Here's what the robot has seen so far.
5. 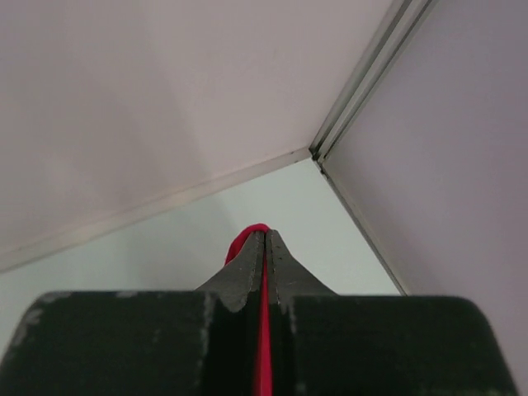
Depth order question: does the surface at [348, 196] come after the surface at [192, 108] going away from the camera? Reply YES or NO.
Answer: YES
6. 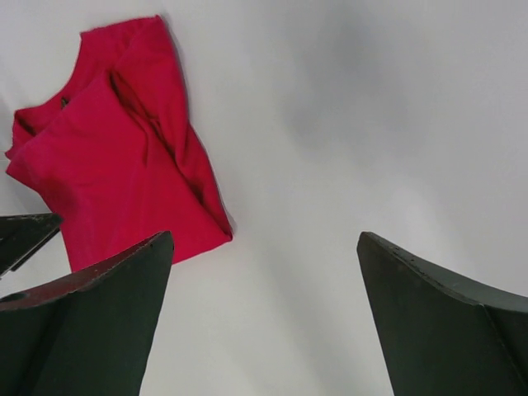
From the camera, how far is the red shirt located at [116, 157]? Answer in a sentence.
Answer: Seen from the camera, the red shirt located at [116, 157] lies at a depth of 32 centimetres.
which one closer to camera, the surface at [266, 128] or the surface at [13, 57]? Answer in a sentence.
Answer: Looking at the surface at [266, 128] and the surface at [13, 57], what sits nearer the lens is the surface at [266, 128].
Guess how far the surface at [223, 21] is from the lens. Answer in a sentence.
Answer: From the look of it, the surface at [223, 21] is 26 centimetres from the camera.
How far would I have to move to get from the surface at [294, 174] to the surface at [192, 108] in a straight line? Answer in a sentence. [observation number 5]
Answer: The direct distance between the surface at [294, 174] and the surface at [192, 108] works out to 22 centimetres.
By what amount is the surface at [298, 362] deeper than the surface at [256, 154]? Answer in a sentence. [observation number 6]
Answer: The extra depth of the surface at [298, 362] over the surface at [256, 154] is 5 centimetres.
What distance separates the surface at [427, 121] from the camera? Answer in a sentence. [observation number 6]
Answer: The estimated depth of the surface at [427, 121] from the camera is 22 centimetres.
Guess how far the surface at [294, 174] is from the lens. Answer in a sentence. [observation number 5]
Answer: The photo places the surface at [294, 174] at a depth of 53 centimetres.
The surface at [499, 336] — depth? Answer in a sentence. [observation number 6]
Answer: Along the camera's viewing axis, the surface at [499, 336] is 6 centimetres out.
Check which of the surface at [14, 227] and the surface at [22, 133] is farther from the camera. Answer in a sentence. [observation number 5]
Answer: Between the surface at [14, 227] and the surface at [22, 133], the more distant from the lens is the surface at [14, 227].
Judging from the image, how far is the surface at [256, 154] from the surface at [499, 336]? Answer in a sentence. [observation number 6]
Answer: The actual distance between the surface at [256, 154] and the surface at [499, 336] is close to 24 centimetres.
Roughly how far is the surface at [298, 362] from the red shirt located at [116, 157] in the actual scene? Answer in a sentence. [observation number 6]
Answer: The 3D distance between the surface at [298, 362] and the red shirt located at [116, 157] comes to 28 centimetres.
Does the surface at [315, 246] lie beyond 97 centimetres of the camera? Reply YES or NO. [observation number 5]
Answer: NO
